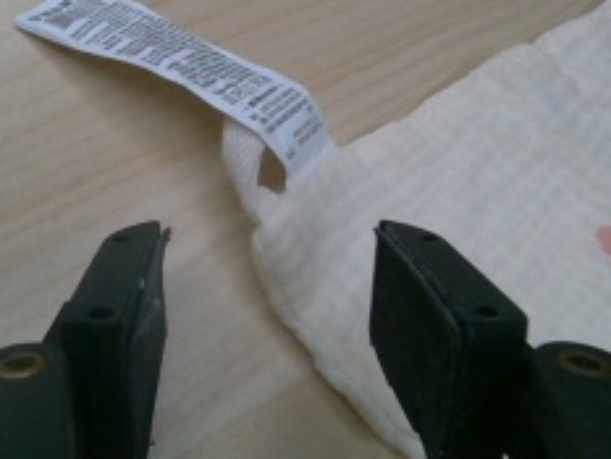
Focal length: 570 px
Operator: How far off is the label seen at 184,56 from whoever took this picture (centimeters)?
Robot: The camera sees the label seen at 184,56 at a depth of 15 centimeters.
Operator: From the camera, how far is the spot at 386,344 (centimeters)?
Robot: The spot at 386,344 appears at a camera distance of 9 centimeters.
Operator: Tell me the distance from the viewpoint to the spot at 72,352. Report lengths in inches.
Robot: The spot at 72,352 lies at roughly 3 inches from the camera.
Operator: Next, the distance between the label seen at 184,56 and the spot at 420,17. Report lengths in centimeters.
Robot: Taking depth into account, the label seen at 184,56 and the spot at 420,17 are 10 centimeters apart.
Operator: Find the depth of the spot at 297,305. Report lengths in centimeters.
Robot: The distance from the camera to the spot at 297,305 is 13 centimeters.
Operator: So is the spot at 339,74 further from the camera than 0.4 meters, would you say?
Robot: Nope.
